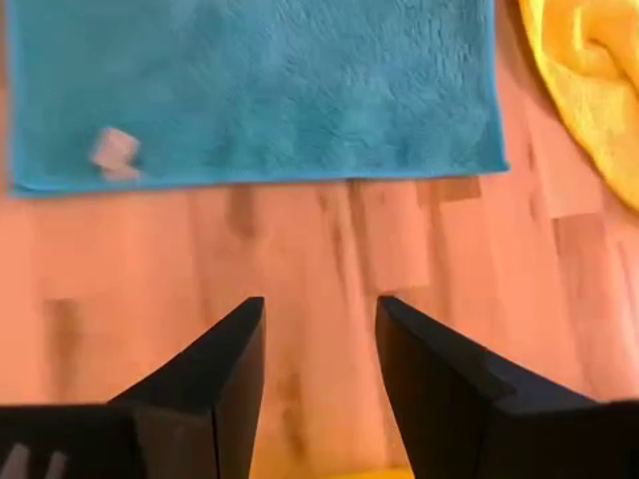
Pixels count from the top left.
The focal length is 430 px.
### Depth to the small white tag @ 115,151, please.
Approximately 24.0 cm

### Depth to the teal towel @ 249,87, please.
Approximately 26.0 cm

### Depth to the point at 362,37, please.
Approximately 27.9 cm

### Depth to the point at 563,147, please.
Approximately 30.2 cm

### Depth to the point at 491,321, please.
Approximately 27.5 cm

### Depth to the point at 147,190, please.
Approximately 24.1 cm

